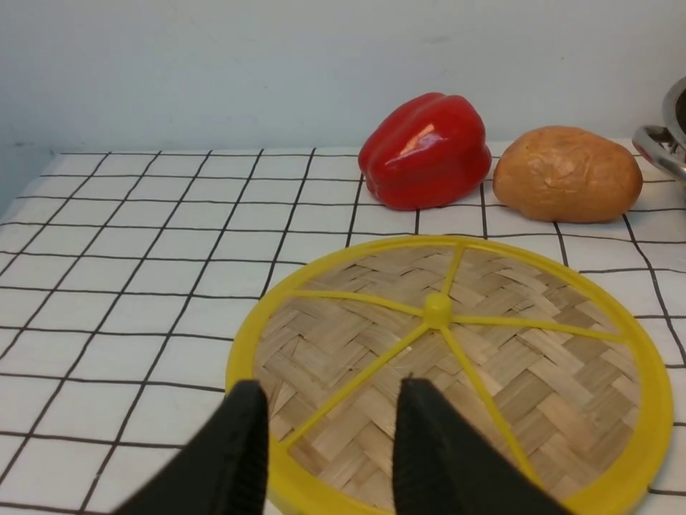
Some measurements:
Q: Find the distance between the point at (60,317) and the camera. Report lengths in cm. Number only.
A: 39.5
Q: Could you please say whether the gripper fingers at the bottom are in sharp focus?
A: No, the gripper fingers look dark and blurry.
Q: What's the z-distance of the point at (125,175) from the camera, in cm? Number only.
A: 54.6
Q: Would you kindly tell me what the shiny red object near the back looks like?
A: It looks like a red bell pepper, possibly a toy one.
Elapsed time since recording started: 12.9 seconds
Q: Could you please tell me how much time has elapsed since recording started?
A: 12.9 seconds.
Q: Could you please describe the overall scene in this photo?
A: A round woven item with a yellow rim and yellow spokes lies on a white surface marked with a grid of dark lines. Behind it are a glossy red object and a brown, lumpy one, with part of a metallic item at the right edge. Two dark, blurry gripper fingers reach in from the bottom, and a plain pale wall is in the background.
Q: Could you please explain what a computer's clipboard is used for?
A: It temporarily holds copied or cut content so that it can be pasted elsewhere.
Q: What distance is the point at (501,357) from the camera at, in cm? Number only.
A: 33.6
